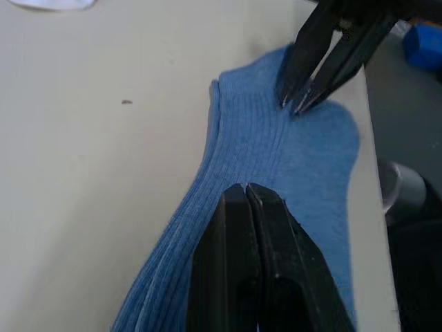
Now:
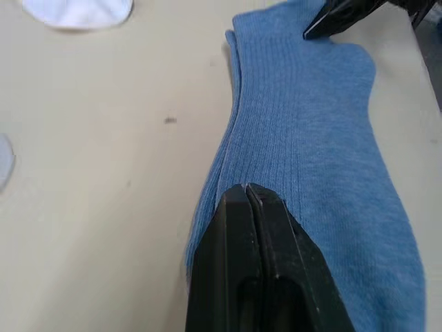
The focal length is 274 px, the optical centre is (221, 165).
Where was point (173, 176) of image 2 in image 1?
[125, 152]
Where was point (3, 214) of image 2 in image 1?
out of view
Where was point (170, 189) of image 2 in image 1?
[121, 164]
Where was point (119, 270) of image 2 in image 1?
[68, 228]
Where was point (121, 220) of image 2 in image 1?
[74, 187]
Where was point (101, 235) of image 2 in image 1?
[54, 199]
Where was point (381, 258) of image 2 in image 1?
hidden
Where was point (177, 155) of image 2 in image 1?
[131, 135]
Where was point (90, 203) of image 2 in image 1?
[47, 171]
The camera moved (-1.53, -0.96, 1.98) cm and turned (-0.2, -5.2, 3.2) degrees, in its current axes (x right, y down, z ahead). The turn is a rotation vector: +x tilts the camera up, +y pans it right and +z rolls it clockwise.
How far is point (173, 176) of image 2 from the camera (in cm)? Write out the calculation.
Same point in image 1: (125, 152)
Lens distortion: small
Without the rotation = (125, 152) rotated by (0.2, 5.2, -3.2) degrees = (152, 156)
Disparity in x = 152 - 173 = -21 px
Pixels from centre = 152 - 221 = -69 px
Depth = (focal length * move right - pixels from centre * move ahead) / disparity = (274 * (-1.53) - (-69) * 1.98) / (-21) = (-419.22 - (-136.62)) / (-21) = -282.6 / (-21) = 13.5 cm
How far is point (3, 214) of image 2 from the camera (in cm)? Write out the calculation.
Same point in image 1: out of view, so can't triangulate
Depth ~ 11.5 cm
